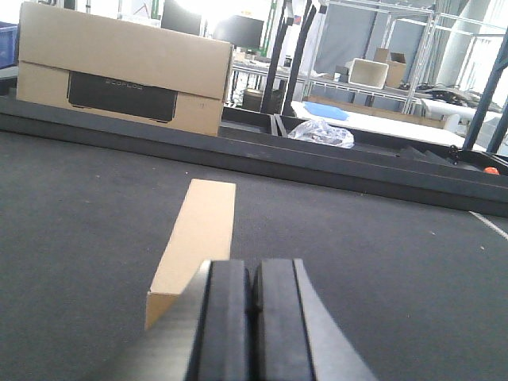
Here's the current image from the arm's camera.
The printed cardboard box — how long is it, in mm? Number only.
463
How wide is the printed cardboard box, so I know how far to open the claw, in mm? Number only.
219
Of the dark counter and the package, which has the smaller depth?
package
